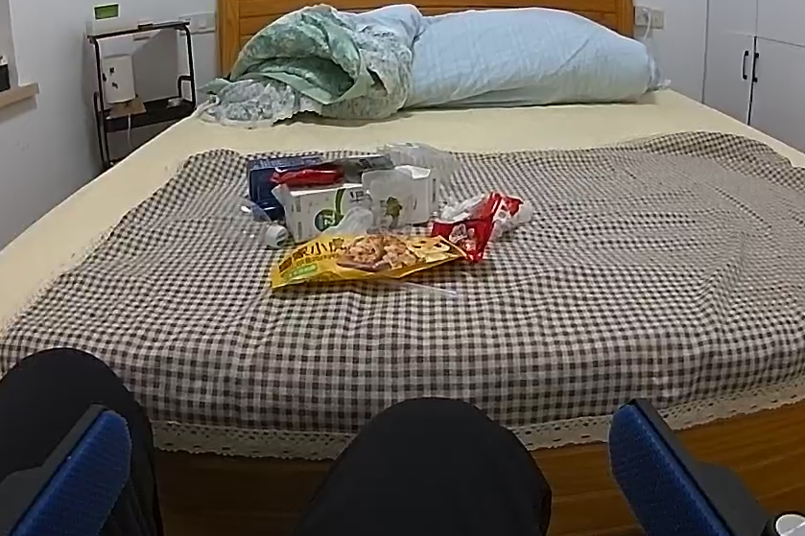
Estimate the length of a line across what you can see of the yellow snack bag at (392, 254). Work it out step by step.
True size ≈ 22.1 cm
Edge pixels: (275, 265), (459, 248)
Size in pixels = √((459 - 275)² + (265 - 248)²) = 185 px
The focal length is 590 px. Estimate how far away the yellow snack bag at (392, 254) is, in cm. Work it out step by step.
Distance from the camera = focal length × true size / size in pixels = 590 × 22.1 / 185 = 70.5 cm
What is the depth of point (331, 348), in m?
0.582
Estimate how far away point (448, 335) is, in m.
0.588
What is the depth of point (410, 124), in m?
1.572
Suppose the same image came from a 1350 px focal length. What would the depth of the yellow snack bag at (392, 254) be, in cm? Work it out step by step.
Distance from the camera = focal length × true size / size in pixels = 1350 × 22.1 / 185 = 161.3 cm
